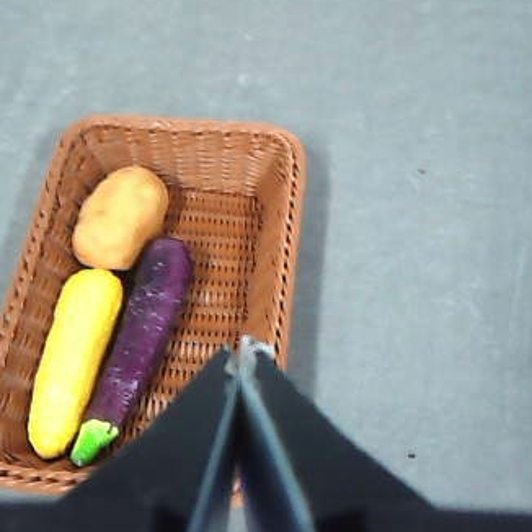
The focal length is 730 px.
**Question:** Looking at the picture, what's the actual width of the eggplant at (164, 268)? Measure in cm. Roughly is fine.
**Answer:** 3

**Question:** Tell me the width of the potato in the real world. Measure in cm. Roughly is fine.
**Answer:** 6

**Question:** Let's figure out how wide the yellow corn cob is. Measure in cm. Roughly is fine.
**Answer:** 4

